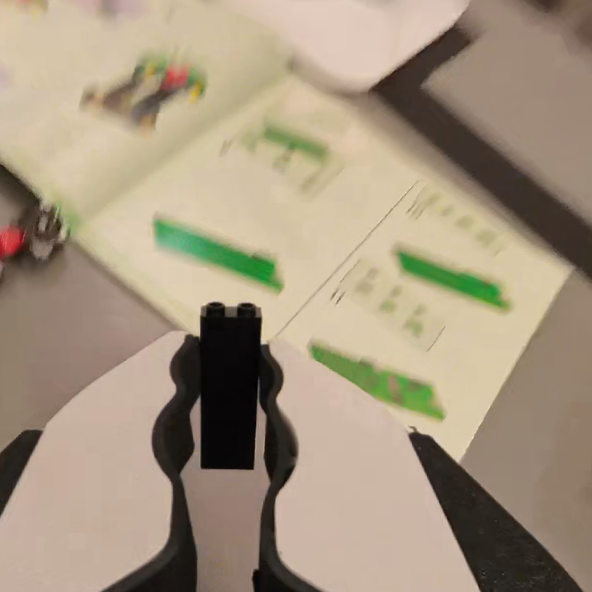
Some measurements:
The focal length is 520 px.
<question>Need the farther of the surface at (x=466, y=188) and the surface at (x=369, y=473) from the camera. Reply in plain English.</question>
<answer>My answer is the surface at (x=466, y=188).</answer>
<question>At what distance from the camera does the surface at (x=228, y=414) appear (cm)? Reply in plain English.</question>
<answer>About 14.0 cm.</answer>
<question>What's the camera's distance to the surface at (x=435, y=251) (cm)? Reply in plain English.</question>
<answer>Roughly 29.9 cm from the viewpoint.</answer>
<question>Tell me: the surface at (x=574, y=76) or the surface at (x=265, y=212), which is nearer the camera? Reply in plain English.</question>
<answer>The surface at (x=265, y=212) sits closer.</answer>
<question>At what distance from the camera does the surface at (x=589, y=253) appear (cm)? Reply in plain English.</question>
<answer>About 33.9 cm from the camera.</answer>
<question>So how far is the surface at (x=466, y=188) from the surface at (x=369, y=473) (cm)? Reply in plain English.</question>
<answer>Estimated: 28.0 cm.</answer>
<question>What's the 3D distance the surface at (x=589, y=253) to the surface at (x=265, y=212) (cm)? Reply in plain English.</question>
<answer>Looks like 19.6 cm.</answer>
